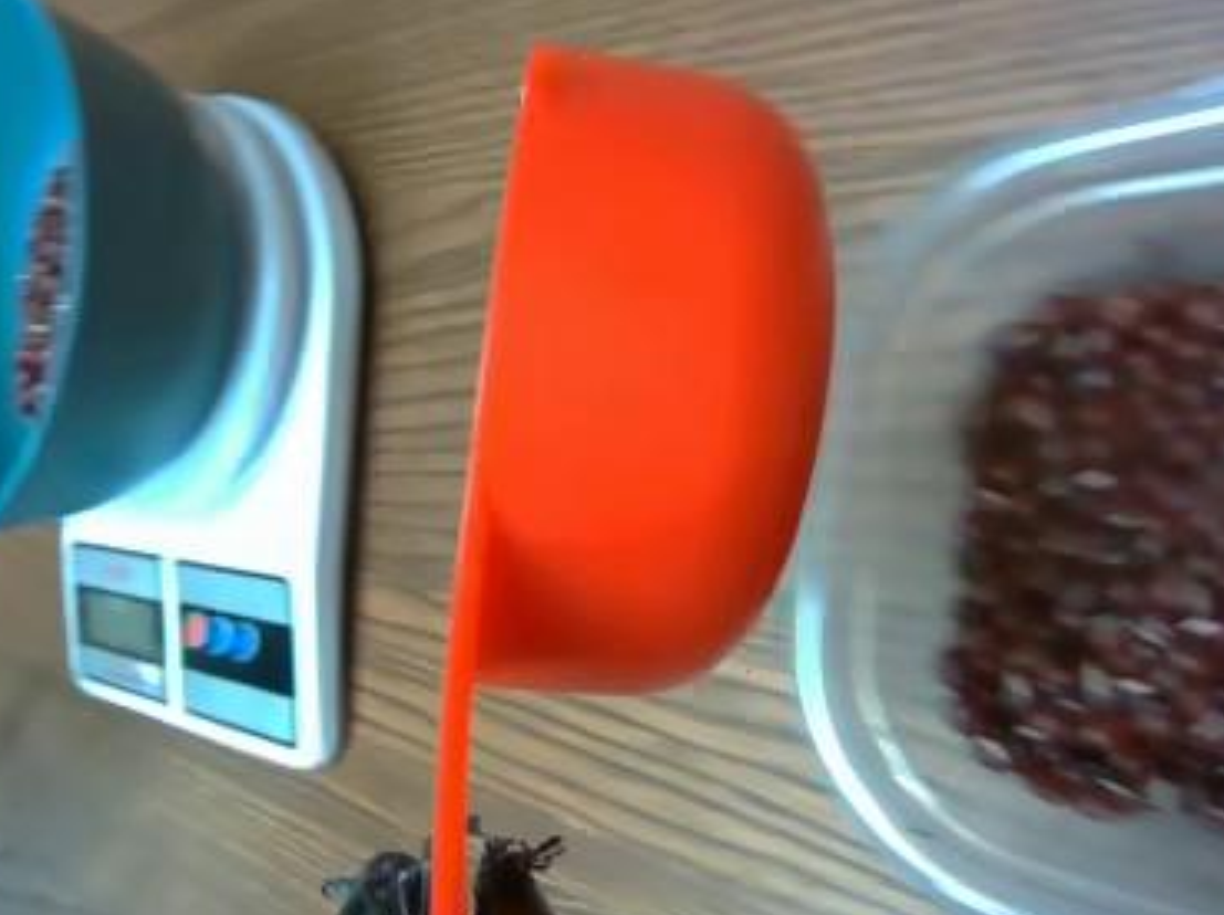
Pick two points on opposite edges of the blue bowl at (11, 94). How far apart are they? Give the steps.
Physical size ≈ 13.7 cm
Edges: (44, 4), (44, 518)
Size in pixels = 518 − 4 = 514 px
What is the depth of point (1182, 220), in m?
0.199
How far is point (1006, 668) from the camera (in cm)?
18.1
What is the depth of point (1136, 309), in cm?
17.8
